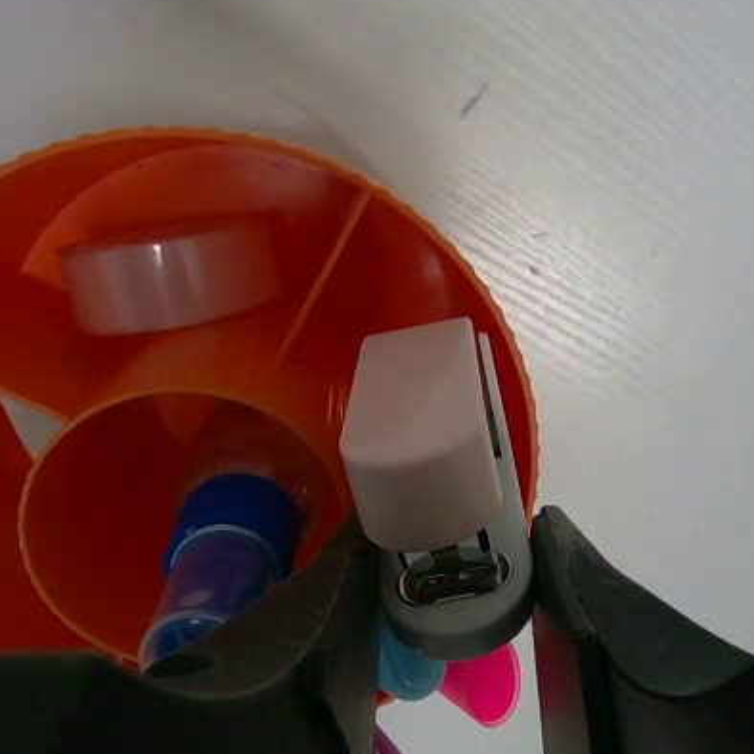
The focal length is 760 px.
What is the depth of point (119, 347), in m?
0.18
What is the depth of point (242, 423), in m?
0.16
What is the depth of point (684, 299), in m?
0.27
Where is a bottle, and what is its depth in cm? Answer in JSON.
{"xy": [253, 475], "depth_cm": 14.1}
